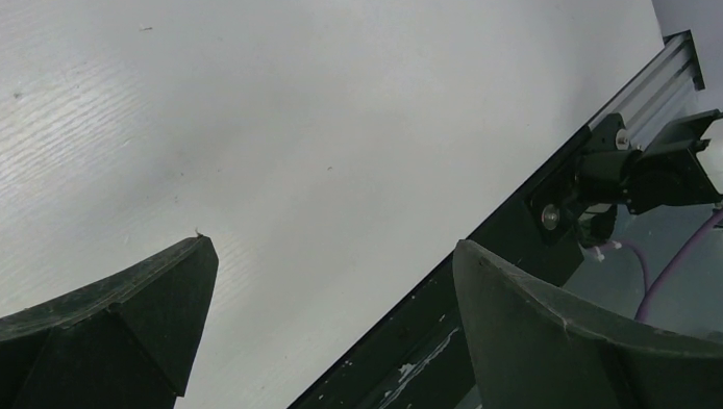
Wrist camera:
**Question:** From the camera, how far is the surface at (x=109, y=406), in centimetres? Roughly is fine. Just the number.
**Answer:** 8

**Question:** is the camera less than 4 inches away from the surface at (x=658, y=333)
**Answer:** Yes.

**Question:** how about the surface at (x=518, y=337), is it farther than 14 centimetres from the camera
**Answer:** No.

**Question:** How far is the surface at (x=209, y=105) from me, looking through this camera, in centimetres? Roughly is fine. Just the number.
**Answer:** 32

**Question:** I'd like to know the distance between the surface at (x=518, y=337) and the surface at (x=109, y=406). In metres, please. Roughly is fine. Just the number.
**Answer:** 0.08

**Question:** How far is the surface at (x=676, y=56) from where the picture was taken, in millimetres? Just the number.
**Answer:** 646

